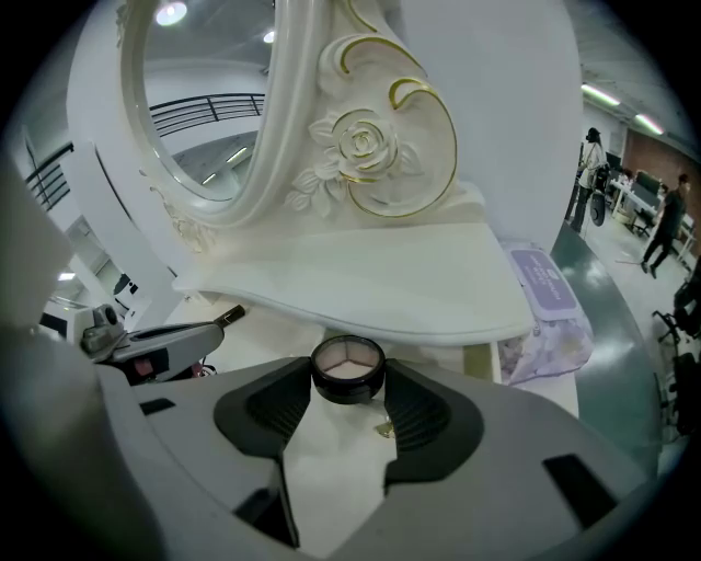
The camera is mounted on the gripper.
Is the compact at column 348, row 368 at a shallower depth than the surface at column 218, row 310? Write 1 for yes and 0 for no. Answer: 1
